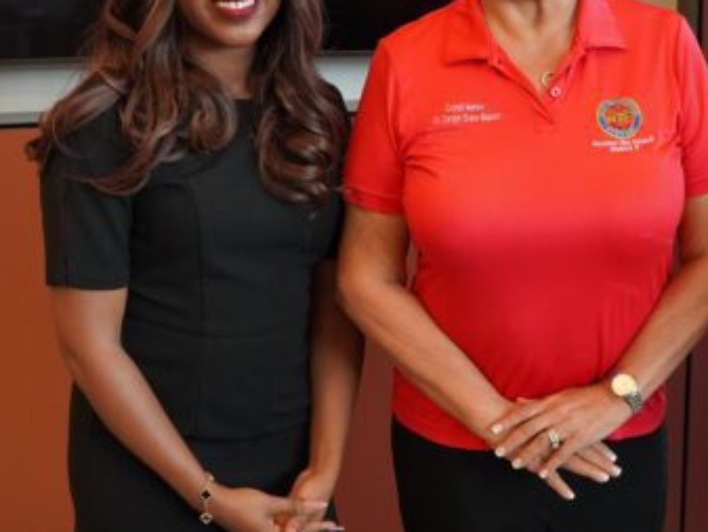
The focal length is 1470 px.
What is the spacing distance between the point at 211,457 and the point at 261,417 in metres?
0.09

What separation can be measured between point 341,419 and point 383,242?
0.94 feet

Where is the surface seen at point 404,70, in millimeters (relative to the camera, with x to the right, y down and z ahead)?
(71, -266, 2024)

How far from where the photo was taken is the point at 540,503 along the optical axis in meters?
2.11

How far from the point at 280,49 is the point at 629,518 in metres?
0.85

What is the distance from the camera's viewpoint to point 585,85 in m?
2.00

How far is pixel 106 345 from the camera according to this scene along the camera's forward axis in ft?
6.62

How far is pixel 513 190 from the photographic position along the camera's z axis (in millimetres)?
1966

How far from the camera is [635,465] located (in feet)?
7.02

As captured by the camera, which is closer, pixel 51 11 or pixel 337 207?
pixel 337 207

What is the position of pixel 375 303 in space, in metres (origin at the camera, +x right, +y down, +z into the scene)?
(0.03, 0.05, 2.08)

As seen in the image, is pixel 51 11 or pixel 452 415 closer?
pixel 452 415

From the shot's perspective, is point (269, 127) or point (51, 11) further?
point (51, 11)

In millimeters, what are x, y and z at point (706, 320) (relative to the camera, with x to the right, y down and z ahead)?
(513, 79, 2093)

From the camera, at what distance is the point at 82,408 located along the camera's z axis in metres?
2.14

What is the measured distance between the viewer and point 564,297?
2018 millimetres

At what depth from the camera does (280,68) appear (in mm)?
2067

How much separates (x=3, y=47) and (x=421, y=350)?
138 centimetres

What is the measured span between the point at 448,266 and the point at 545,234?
0.47ft

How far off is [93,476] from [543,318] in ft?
2.19

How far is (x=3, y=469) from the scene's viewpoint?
10.8 ft
